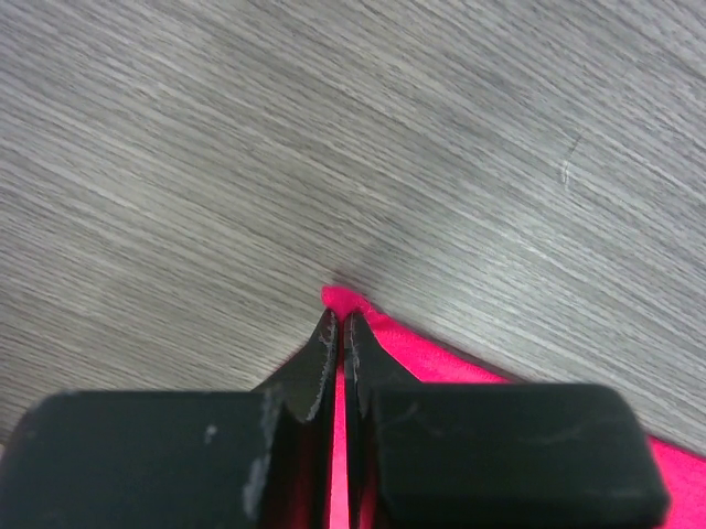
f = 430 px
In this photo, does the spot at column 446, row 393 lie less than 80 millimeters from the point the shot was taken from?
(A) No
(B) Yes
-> B
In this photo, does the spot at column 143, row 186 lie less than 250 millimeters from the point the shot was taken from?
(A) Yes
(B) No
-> A
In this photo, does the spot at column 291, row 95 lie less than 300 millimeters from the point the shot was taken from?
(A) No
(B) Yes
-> B
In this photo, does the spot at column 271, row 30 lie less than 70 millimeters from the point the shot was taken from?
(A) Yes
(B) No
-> B
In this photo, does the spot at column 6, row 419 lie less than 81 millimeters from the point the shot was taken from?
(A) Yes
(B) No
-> B
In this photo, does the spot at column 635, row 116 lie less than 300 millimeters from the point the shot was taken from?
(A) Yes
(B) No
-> A
